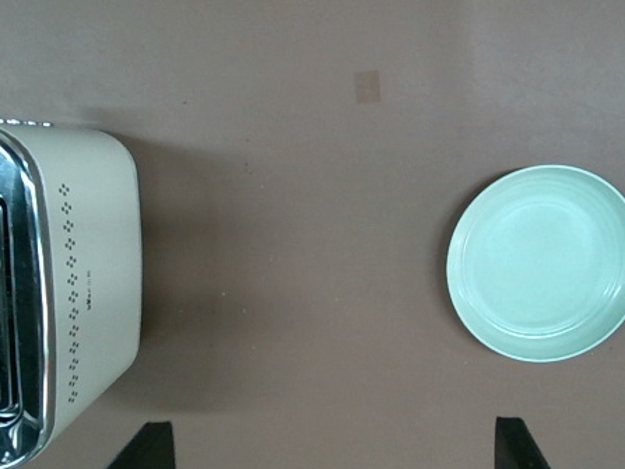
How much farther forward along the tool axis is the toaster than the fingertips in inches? 7.7 inches
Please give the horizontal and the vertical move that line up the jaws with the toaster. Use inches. 8.5 inches left, 2.1 inches up
